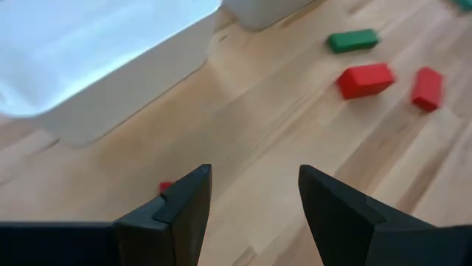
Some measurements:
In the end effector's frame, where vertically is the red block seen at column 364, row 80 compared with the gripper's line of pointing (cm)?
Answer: The TCP, moving up or down in the tool frame to center on the red block seen at column 364, row 80, needs to go 2.0 cm up.
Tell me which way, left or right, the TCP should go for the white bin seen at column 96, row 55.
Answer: To center on the white bin seen at column 96, row 55, the arm must translate left.
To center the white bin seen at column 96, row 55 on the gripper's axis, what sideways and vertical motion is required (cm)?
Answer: In the gripper frame, pointing the fingers straight at the white bin seen at column 96, row 55 calls for a shift of 16.5 cm left and 4.9 cm up.
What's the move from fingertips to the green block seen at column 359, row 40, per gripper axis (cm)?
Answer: Measured from the fingertips in the gripper frame, the green block seen at column 359, row 40 lies 15.7 cm right, 6.7 cm up and 25.7 cm forward.
